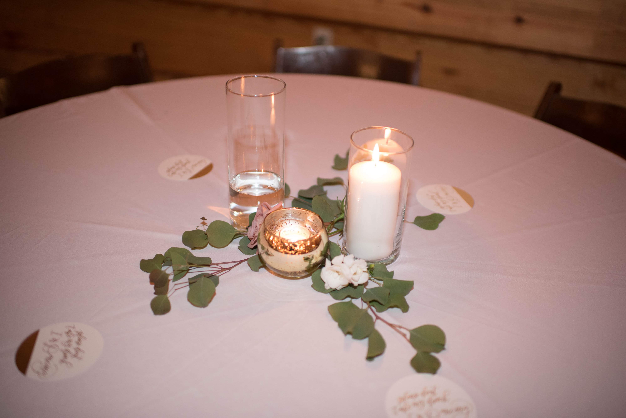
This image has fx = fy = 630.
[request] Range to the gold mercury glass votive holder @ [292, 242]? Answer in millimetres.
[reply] Close to 823 mm.
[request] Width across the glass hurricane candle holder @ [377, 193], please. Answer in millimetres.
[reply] Roughly 80 mm.
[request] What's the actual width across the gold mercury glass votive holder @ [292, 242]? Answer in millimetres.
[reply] 94 mm wide.
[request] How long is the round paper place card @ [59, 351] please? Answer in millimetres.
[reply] I make the round paper place card @ [59, 351] about 110 mm.
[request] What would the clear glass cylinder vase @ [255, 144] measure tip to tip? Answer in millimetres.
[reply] around 240 mm
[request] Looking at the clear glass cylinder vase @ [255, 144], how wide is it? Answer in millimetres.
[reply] 86 mm
